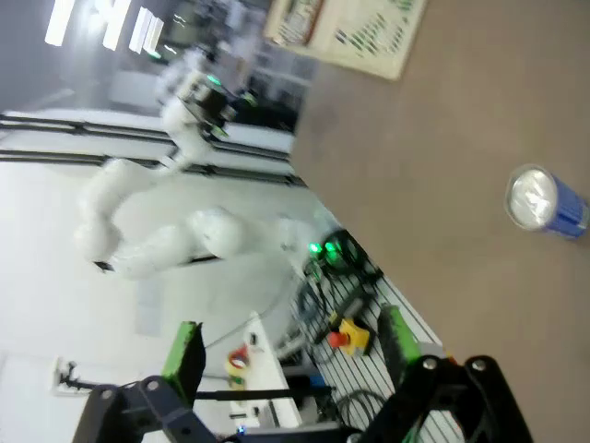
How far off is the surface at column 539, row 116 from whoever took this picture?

The depth of the surface at column 539, row 116 is 0.319 metres.

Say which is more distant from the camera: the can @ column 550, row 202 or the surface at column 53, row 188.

Between the surface at column 53, row 188 and the can @ column 550, row 202, the one that lies farther from the camera is the surface at column 53, row 188.

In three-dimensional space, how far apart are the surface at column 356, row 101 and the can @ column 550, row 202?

The direct distance between the surface at column 356, row 101 and the can @ column 550, row 202 works out to 0.576 metres.

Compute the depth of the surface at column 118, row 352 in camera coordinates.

The depth of the surface at column 118, row 352 is 2.134 metres.

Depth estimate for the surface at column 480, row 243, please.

The camera is separated from the surface at column 480, row 243 by 0.400 metres.

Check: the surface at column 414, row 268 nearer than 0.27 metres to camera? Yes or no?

no

